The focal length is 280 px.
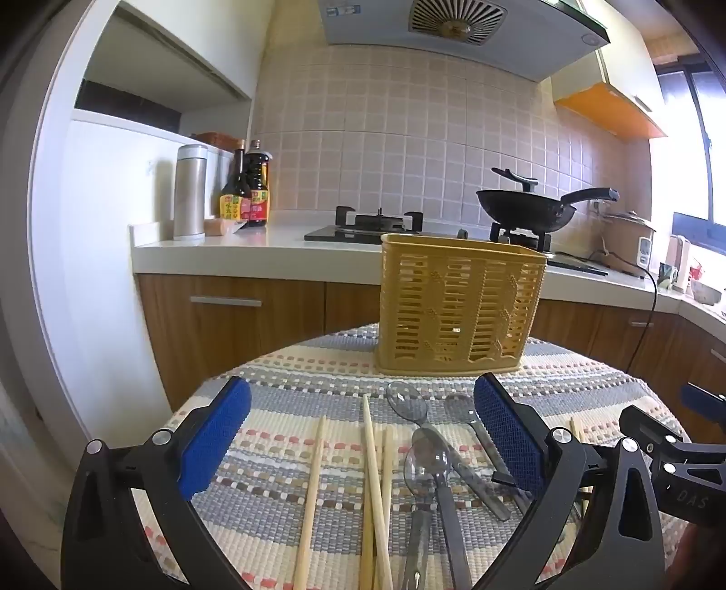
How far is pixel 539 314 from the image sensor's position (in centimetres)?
45.5

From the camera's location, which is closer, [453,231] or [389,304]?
[389,304]

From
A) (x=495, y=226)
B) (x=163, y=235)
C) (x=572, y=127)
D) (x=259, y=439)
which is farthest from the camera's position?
(x=572, y=127)

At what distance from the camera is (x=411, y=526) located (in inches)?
5.40

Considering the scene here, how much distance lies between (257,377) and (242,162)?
0.690 m

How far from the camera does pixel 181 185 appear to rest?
0.450m

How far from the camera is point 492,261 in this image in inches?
10.09

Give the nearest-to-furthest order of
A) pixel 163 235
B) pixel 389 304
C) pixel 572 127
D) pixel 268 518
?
pixel 268 518 → pixel 389 304 → pixel 163 235 → pixel 572 127

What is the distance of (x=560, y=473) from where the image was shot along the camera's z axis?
4.8cm

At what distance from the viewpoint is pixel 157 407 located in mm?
494

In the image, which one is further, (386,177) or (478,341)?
(386,177)

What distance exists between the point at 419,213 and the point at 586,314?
490mm

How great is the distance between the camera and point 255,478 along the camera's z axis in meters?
0.167

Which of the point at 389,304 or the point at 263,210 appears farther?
the point at 263,210

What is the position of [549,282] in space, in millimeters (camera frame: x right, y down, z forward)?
(335, -34, 418)

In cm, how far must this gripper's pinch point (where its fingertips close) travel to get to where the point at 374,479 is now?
10.3

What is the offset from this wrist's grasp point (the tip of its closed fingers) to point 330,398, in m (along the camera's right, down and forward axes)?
(-0.032, 0.062, 0.135)

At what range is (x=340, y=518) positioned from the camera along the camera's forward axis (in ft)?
0.470

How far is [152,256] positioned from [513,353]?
608 mm

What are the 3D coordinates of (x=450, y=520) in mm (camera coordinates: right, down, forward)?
(59, 148, 138)

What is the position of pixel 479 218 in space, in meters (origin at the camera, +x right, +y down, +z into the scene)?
(0.445, -0.317, 0.965)

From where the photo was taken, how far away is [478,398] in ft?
0.346

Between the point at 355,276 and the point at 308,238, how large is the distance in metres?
0.141

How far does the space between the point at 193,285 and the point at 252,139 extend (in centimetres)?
74.0

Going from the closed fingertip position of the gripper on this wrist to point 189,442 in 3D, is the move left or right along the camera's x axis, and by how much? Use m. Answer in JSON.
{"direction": "left", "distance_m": 0.050}

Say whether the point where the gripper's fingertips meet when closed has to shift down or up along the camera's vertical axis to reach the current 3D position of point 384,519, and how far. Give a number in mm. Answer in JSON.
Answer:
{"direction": "down", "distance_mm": 108}

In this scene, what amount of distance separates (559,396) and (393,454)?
21.1cm
